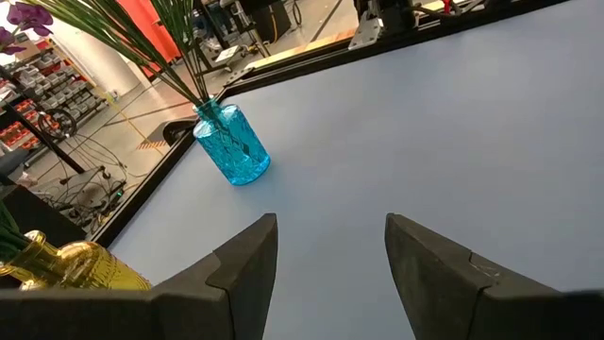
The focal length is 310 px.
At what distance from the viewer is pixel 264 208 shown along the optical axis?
33.7 cm

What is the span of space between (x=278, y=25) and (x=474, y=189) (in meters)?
4.189

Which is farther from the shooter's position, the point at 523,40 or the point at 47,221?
the point at 47,221

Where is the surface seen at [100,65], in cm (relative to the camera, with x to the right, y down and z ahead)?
(-332.1, -174.2, 491.8)

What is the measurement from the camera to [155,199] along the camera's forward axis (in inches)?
17.88

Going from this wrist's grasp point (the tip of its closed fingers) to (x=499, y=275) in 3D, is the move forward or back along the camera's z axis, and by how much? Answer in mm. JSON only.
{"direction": "back", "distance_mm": 47}

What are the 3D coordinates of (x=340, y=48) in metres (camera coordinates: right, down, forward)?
(0.068, -0.238, 0.583)

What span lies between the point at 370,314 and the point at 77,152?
434.1 centimetres

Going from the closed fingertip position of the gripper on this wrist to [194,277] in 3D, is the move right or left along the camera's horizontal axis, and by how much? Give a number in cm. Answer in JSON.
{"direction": "left", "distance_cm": 3.3}

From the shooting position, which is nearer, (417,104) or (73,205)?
(417,104)

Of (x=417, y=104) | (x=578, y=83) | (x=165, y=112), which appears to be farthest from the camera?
(x=165, y=112)

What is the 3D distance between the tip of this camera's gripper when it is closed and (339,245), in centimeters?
15.8

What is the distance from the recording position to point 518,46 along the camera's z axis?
36.5 centimetres

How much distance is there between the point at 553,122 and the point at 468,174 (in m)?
0.089

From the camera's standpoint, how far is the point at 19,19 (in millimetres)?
251

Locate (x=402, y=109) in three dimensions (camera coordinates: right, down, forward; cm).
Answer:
(11.8, -7.7, 36.8)

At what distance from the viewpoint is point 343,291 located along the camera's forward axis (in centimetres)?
22.8

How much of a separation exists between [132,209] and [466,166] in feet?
1.438

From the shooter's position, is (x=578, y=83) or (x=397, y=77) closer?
(x=578, y=83)

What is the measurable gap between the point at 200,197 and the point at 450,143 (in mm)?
309

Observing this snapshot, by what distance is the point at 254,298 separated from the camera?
0.246 ft

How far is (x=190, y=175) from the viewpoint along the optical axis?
0.465 m

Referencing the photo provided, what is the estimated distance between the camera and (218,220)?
355 mm

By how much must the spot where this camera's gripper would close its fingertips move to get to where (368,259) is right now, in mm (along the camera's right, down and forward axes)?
(40, 49, 130)

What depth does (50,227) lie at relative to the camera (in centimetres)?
205.6

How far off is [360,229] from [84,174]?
3.532 m

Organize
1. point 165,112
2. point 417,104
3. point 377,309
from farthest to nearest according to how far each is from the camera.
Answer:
point 165,112 > point 417,104 > point 377,309
